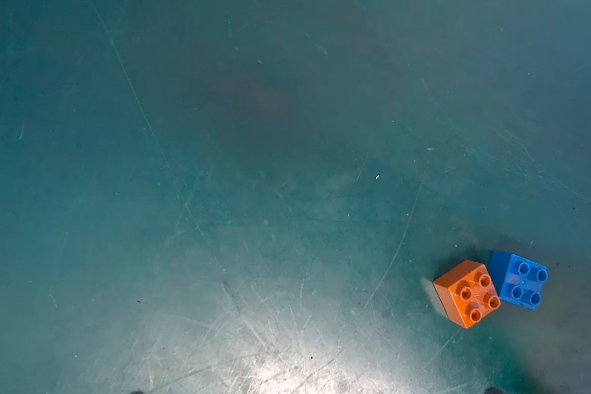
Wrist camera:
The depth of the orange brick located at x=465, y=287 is 22 cm.
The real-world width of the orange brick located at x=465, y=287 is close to 4 cm.
